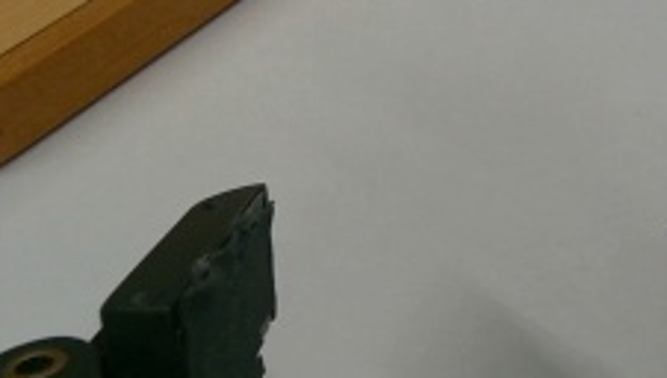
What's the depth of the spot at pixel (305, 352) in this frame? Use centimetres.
Approx. 13.9 cm.

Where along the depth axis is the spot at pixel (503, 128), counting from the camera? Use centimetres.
Approx. 16.6 cm.

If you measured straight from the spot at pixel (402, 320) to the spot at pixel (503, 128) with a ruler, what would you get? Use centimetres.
Approx. 5.9 cm.

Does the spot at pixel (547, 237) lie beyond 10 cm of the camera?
Yes.

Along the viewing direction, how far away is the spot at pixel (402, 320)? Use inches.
Approx. 5.5 in.

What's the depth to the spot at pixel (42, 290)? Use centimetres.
Approx. 15.6 cm.

